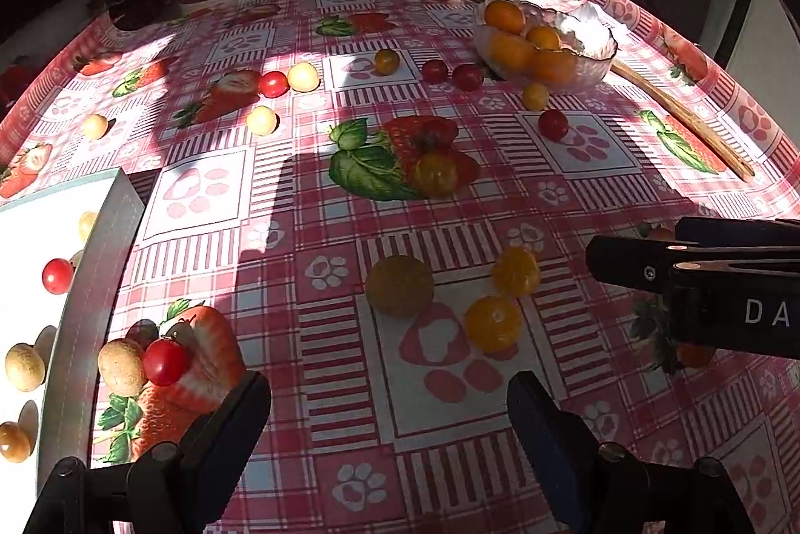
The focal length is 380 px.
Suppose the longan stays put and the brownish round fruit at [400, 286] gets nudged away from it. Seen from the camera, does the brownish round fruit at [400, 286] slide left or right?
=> right
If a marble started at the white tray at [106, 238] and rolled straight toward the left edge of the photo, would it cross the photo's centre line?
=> no
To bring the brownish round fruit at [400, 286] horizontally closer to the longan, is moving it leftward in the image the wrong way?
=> no
